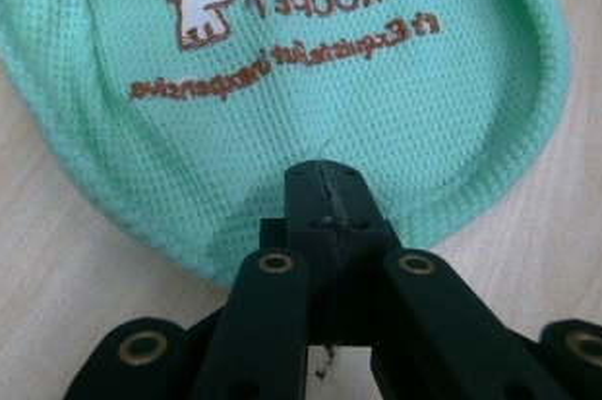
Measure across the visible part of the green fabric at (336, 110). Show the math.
True size ≈ 13.9 cm
Edges: (30, 110), (560, 110)
Size in pixels = 560 − 30 = 530 px
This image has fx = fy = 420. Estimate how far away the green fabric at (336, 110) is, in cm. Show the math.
Distance = focal length × true size ÷ size in pixels = 420 × 13.9 ÷ 530 = 11.0 cm
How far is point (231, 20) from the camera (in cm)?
10.3
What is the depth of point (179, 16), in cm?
10.2
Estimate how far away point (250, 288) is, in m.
0.064
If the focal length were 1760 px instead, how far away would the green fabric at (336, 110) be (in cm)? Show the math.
Distance = focal length × true size ÷ size in pixels = 1760 × 13.9 ÷ 530 = 46.2 cm
